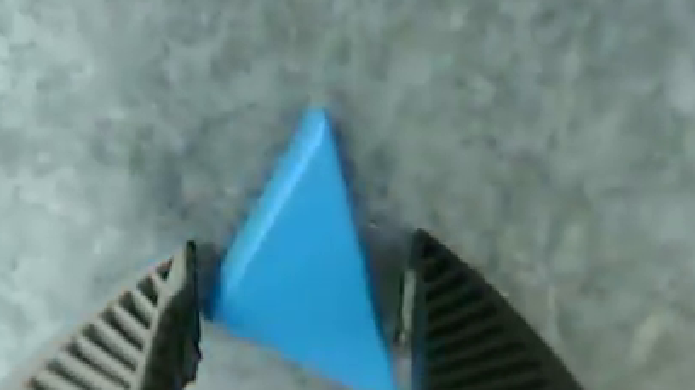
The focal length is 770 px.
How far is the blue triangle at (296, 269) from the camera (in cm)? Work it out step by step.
Real size ≈ 2.5 cm
Opposite edges: (208, 290), (365, 253)
Size in the image = √((365 − 208)² + (290 − 253)²) = 161 px
Depth = focal length × real size / size in the image = 770 × 2.5 / 161 = 12.0 cm
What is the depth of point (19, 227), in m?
0.115
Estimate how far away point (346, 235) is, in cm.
11.2
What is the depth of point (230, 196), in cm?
11.6
